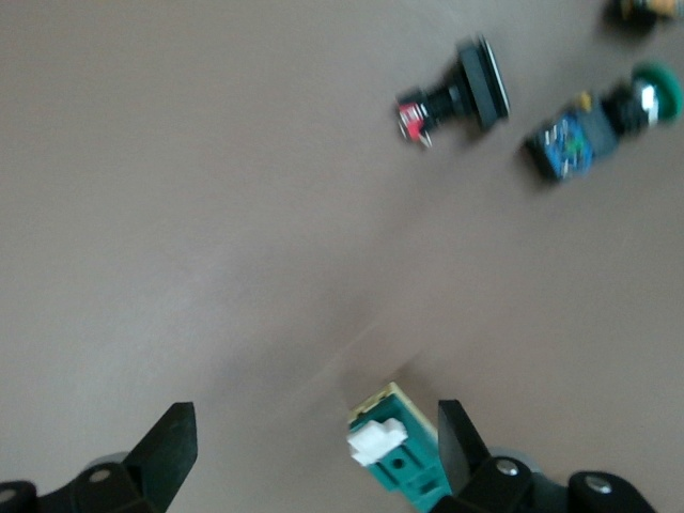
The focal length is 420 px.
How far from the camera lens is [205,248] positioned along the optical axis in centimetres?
30.4

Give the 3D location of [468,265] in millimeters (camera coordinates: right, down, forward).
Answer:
(89, 5, 295)

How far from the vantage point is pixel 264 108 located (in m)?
0.280

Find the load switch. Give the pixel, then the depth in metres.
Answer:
(404, 463), 0.283 metres

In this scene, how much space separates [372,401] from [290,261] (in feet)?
0.409

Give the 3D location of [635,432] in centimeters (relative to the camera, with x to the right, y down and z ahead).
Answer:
(22.5, 13.5, 31.6)

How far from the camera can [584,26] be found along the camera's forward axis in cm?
25.7

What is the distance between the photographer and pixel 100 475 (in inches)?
4.06

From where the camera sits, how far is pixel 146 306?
31.7 cm

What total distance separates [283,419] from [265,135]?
22.0 centimetres

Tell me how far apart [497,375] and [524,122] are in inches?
7.24

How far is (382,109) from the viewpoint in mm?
276

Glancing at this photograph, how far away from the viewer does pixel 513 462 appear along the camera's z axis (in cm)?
10.4

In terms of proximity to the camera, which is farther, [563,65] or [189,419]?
[563,65]

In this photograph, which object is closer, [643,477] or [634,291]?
[634,291]

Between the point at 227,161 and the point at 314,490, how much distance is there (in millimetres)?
274

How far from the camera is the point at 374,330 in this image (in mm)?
311

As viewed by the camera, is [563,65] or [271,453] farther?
[271,453]
